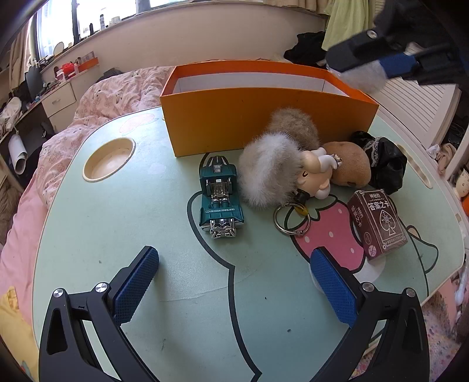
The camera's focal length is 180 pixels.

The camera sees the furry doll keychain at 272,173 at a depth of 11.5 cm.
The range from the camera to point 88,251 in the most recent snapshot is 10.5 cm.
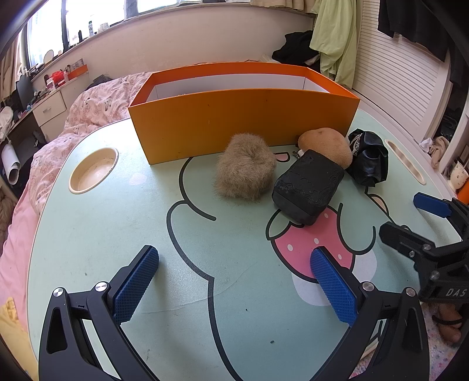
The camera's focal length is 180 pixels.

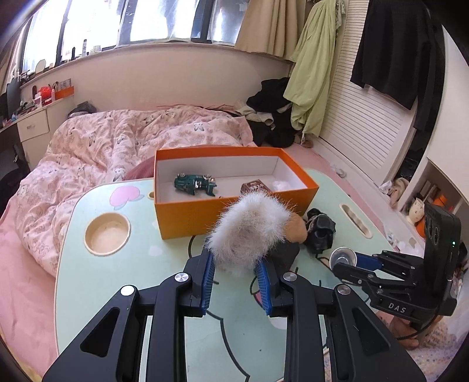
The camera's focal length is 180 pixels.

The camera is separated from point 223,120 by 83.5 cm.
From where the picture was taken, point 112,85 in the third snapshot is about 93.7 cm away.
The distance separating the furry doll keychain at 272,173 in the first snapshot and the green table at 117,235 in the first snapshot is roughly 12.4 cm.
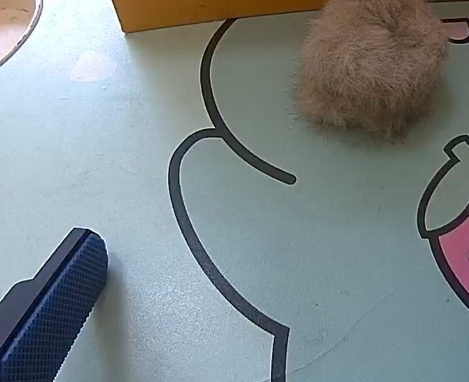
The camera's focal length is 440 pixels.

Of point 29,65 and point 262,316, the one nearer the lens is point 262,316.
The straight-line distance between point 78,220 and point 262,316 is 6.1 cm.
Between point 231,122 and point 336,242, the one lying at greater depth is point 231,122.
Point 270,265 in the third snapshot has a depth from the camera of 8.3 cm.
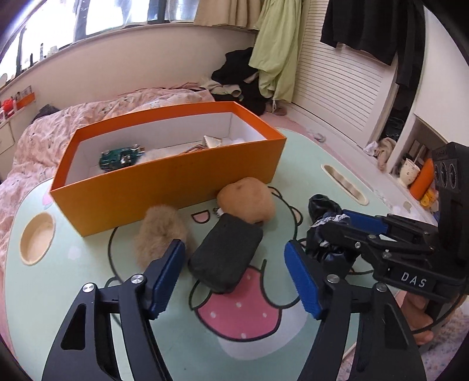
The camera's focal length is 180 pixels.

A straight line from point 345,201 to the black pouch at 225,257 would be 21.3 cm long.
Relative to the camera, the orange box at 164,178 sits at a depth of 14.2 cm.
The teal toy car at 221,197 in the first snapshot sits 12.1 cm from the camera.
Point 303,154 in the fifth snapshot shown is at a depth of 30.9 cm.
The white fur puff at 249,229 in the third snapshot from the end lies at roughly 8.9 cm from the camera.
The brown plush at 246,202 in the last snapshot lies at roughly 16.3 cm from the camera.
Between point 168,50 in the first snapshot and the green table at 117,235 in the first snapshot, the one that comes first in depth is the green table at 117,235 in the first snapshot.
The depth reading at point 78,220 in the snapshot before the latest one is 12.9 cm.
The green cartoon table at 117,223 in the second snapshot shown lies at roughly 12.6 cm from the camera.
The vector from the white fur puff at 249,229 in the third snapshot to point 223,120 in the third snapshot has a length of 84.6 cm.
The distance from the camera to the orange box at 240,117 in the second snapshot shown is 14.8 cm.
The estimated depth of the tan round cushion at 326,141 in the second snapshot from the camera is 14.7 cm.
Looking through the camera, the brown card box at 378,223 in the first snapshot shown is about 10.6 cm away.
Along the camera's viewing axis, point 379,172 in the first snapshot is 13.7 cm out.
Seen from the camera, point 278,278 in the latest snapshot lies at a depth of 14.5 cm.
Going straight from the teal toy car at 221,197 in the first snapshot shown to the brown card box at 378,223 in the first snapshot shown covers 12.5 cm.
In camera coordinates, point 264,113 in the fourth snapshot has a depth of 14.2 cm.
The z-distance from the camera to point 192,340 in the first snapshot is 7.9 cm.
